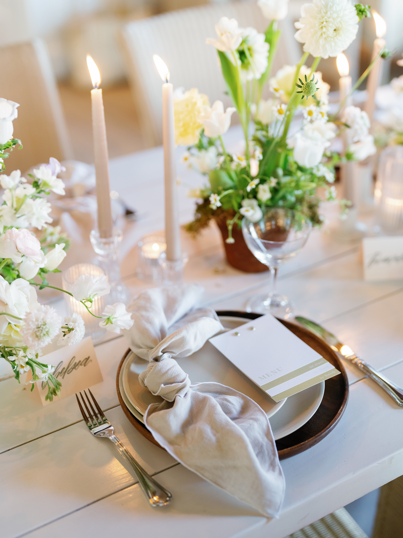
Longest visible extent of the silver fork @ (x=107, y=431) in cm?
Answer: 17.7 centimetres
In this image, is the gray linen napkin @ (x=202, y=407) narrower than 6 centimetres? Reply YES or NO.
Answer: NO
Estimate how far from the lens the silver fork @ (x=107, y=431) is. Give it in cm.
Answer: 98.7 centimetres
Please, the length of the champagne coupe glass @ (x=275, y=252) in cm?
Answer: 17.8 centimetres
depth check: the wooden charger plate @ (x=314, y=423) vs the champagne coupe glass @ (x=275, y=252), which is farther
Answer: the champagne coupe glass
